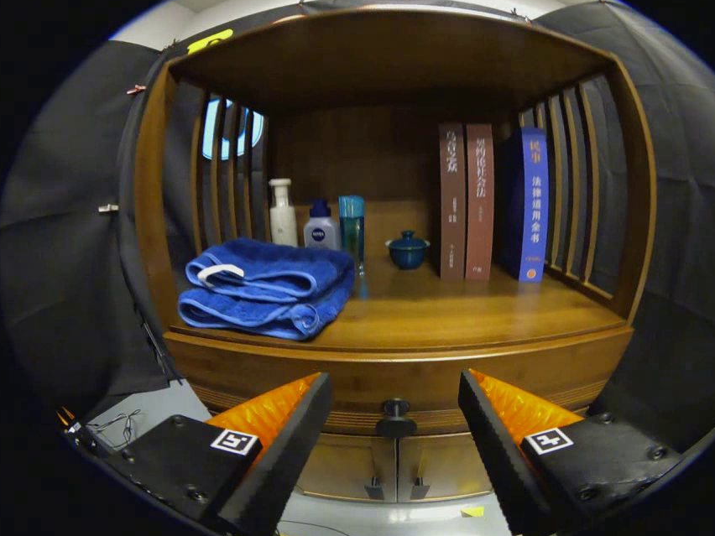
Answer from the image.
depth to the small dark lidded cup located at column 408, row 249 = 428 mm
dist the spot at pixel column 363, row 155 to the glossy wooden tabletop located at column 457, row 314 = 410 mm
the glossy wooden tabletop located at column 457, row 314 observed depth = 277 mm
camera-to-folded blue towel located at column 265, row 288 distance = 269 mm
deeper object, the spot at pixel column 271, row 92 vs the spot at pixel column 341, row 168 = The spot at pixel column 341, row 168
